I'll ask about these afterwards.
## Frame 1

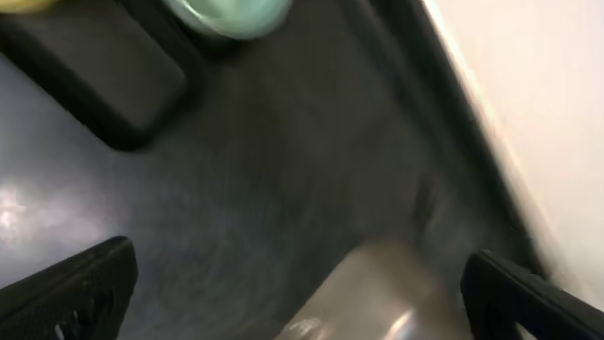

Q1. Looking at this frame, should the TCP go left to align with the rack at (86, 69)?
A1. yes

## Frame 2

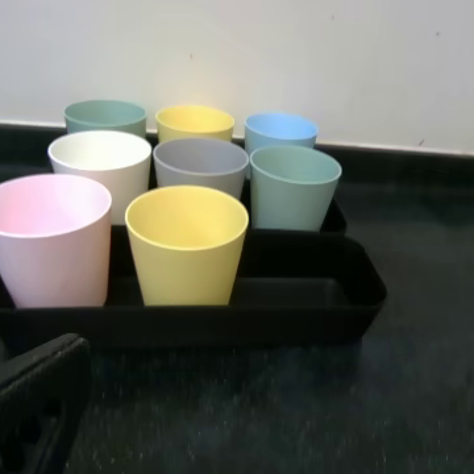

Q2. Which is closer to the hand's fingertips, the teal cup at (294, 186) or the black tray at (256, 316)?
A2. The black tray is the nearer one.

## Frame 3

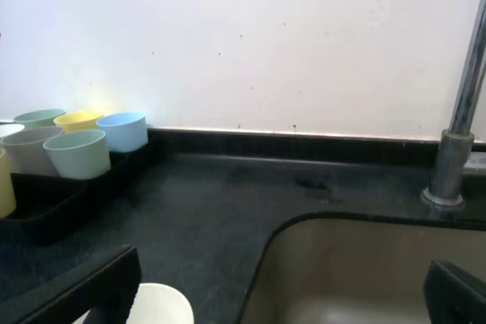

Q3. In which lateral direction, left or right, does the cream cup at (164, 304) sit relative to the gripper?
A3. Pretty sure it's left.

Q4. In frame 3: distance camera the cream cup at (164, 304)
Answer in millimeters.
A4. Its depth is about 184mm.

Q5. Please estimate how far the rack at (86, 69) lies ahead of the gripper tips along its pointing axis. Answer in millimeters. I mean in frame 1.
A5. Around 173mm to go.

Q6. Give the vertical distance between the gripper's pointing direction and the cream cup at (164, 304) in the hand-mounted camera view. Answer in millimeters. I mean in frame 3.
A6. Should be 88mm down.

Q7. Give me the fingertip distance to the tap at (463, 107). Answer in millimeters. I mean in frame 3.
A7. I estimate 352mm.

